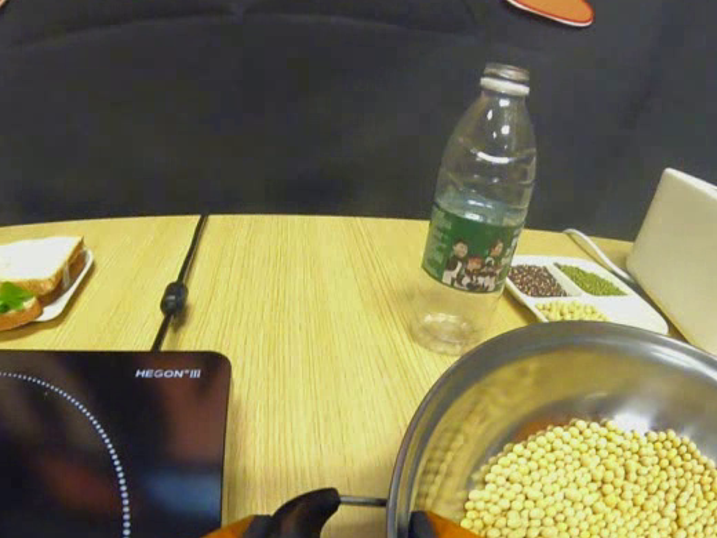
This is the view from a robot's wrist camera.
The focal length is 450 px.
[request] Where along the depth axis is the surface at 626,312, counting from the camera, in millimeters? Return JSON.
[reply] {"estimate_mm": 401}
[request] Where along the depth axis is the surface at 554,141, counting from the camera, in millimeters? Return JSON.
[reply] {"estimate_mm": 615}
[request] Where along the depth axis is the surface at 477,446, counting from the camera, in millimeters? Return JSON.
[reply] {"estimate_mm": 204}
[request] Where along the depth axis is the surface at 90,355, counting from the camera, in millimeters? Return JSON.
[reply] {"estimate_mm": 213}
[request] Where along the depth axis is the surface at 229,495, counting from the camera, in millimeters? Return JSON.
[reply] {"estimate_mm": 192}
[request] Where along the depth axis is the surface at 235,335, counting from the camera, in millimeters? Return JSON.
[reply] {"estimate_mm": 322}
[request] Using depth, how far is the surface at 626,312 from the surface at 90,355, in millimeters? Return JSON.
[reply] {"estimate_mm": 474}
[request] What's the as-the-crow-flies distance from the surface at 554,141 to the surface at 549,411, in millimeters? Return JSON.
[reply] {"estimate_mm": 539}
